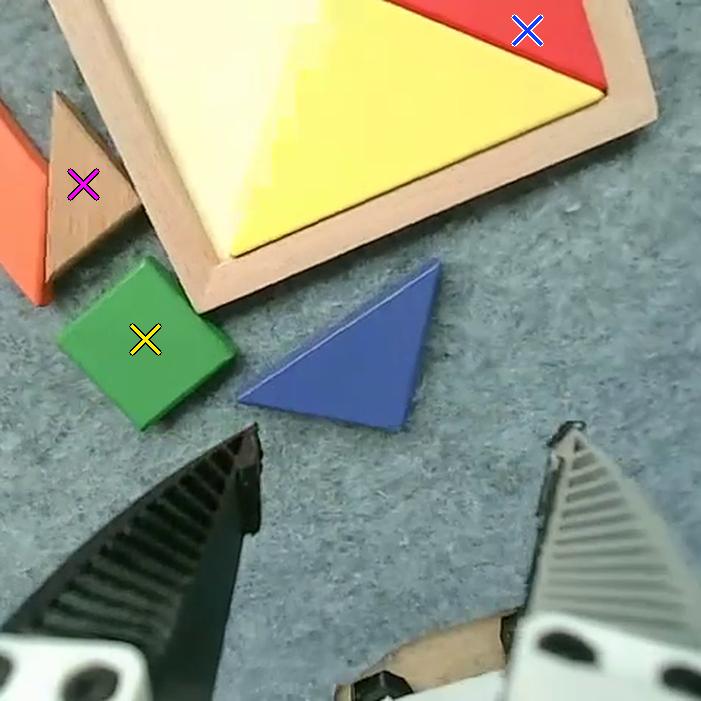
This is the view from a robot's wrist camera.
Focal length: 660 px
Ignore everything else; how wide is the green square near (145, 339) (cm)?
3.5
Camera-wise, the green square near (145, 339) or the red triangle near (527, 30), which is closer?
red triangle
